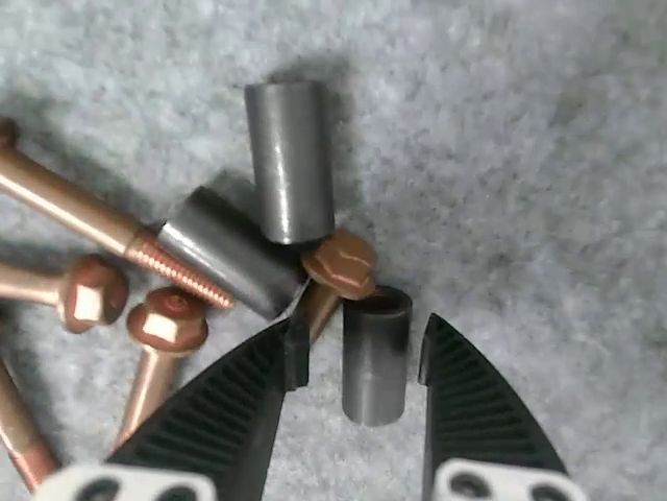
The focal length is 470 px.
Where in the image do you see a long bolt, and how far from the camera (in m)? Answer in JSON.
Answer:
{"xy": [62, 210], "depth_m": 0.110}

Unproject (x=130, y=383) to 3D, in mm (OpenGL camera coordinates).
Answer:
(-63, -40, -141)

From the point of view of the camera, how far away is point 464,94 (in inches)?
4.44

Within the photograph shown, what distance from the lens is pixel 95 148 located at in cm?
11.6

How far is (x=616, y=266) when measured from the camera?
0.422 ft

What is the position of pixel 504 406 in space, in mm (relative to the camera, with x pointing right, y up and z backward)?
(32, -31, -93)

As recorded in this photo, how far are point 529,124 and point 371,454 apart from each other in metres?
0.109

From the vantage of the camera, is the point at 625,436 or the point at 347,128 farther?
the point at 625,436

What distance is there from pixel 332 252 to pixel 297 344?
24 millimetres

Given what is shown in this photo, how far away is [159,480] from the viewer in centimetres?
7.2

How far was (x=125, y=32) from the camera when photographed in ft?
0.353

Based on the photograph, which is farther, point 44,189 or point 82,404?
point 82,404

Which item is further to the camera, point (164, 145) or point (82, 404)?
point (82, 404)

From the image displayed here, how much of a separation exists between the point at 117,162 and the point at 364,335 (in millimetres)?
75

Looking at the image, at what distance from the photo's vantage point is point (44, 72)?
0.362 feet

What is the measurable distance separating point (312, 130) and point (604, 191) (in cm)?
7.8

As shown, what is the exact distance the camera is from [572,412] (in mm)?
146

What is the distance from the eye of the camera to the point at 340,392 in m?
0.143
